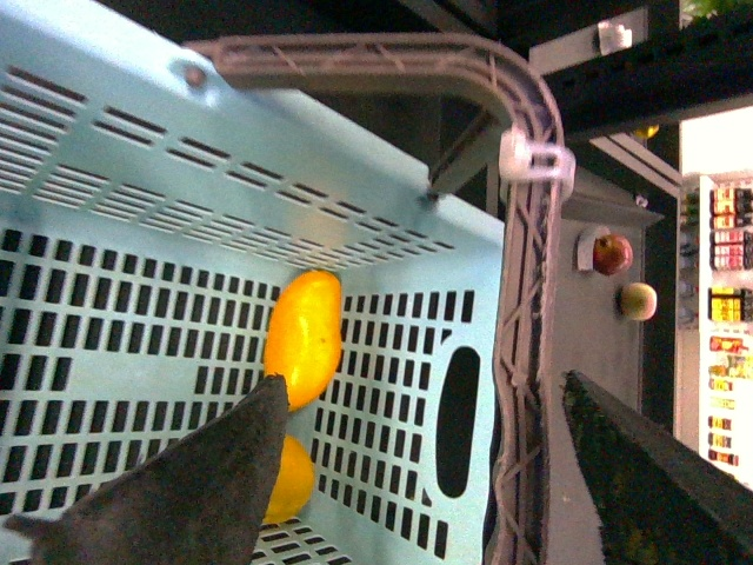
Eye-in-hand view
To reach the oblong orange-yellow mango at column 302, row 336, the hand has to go left.
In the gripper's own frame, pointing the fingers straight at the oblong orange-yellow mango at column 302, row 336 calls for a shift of 0.066 meters left and 0.149 meters down.
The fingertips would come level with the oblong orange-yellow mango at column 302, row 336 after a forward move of 0.226 meters.
